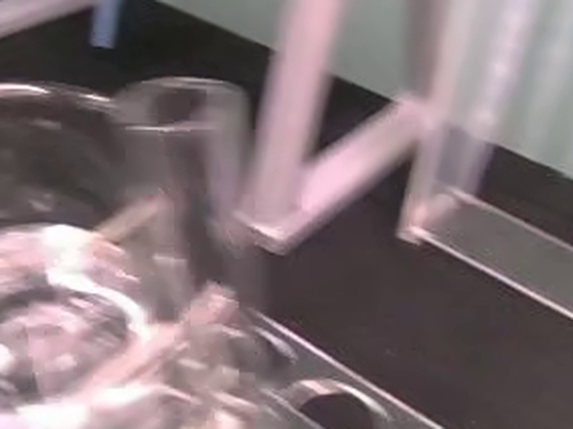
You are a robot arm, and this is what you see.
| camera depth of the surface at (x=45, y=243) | 30.4 cm |
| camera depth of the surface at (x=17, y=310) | 22.0 cm |
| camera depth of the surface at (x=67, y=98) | 27.3 cm |
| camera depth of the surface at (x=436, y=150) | 39.0 cm |
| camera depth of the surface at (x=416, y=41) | 45.1 cm |
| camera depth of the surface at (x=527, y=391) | 34.1 cm |
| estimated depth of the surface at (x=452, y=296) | 38.2 cm |
